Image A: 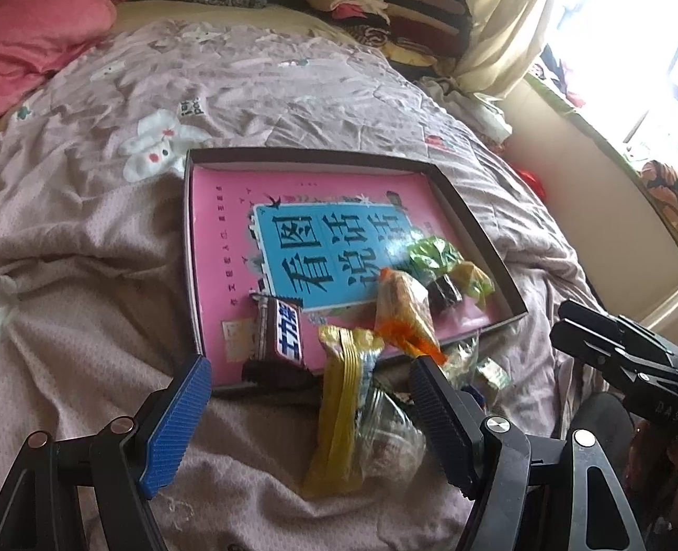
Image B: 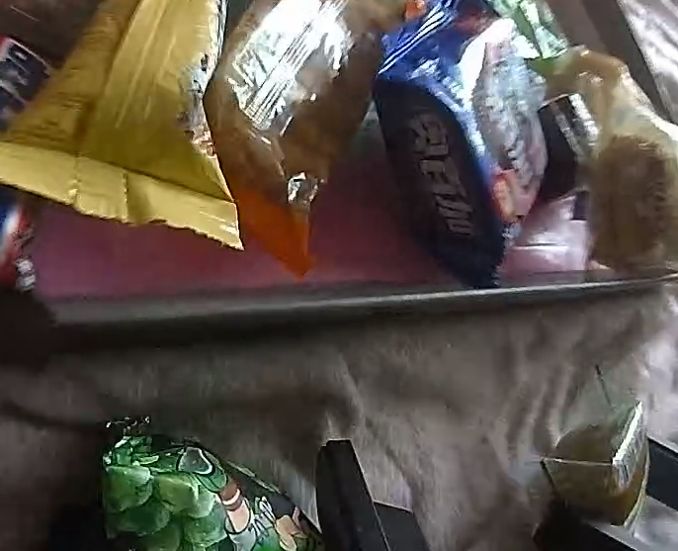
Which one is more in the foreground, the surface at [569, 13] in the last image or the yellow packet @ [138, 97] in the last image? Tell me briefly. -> Closer: the yellow packet @ [138, 97] in the last image
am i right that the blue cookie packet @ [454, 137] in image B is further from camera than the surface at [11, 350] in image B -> Yes.
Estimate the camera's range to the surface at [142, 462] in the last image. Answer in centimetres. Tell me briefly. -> About 8.9 cm.
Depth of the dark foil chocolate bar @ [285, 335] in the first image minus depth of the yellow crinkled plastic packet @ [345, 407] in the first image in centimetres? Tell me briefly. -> About 2.6 cm.
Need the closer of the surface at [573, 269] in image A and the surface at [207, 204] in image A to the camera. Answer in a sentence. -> The closer one is the surface at [207, 204] in image A.
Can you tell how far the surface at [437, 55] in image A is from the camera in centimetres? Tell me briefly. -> Somewhere near 150.1 cm.
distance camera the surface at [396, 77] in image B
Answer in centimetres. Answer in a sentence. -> It's 11.7 cm away.
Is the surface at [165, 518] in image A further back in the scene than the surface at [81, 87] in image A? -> No.
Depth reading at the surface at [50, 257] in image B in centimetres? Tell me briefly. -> Somewhere near 10.4 cm.
